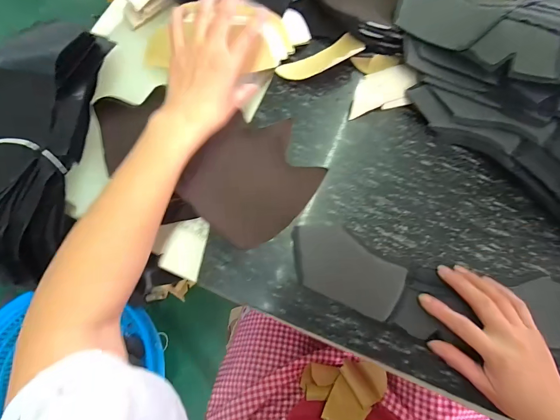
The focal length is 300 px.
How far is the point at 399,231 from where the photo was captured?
353mm

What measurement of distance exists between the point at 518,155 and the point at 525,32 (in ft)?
0.41

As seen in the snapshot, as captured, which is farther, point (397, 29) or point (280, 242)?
point (397, 29)

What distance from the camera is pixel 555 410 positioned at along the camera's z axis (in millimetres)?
265

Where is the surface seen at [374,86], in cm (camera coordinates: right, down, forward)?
(12.2, -15.8, 38.6)

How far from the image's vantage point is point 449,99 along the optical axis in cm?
36.0

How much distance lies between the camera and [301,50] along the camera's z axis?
412 mm

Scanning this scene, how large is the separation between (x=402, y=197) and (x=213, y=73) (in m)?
0.26

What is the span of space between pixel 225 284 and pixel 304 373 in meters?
0.24

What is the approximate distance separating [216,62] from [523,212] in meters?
0.40

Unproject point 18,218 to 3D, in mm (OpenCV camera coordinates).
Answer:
(-264, 8, 303)

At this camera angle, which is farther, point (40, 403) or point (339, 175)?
point (339, 175)

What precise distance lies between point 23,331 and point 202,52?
11.45 inches

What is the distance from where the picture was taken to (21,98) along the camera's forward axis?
298 millimetres

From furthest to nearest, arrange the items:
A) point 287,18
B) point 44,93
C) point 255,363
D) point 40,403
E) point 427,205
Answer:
point 255,363, point 287,18, point 427,205, point 44,93, point 40,403

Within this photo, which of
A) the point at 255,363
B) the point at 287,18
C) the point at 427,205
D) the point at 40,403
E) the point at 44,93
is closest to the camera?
the point at 40,403

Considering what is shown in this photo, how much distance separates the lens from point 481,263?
34.5cm

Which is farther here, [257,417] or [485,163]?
[257,417]

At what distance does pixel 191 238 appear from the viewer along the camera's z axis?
0.36 meters

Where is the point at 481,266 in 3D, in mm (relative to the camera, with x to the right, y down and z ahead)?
(231, 65, 344)

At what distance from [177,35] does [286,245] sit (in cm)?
25.0

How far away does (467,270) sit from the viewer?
33.2cm

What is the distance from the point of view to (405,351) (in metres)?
0.32
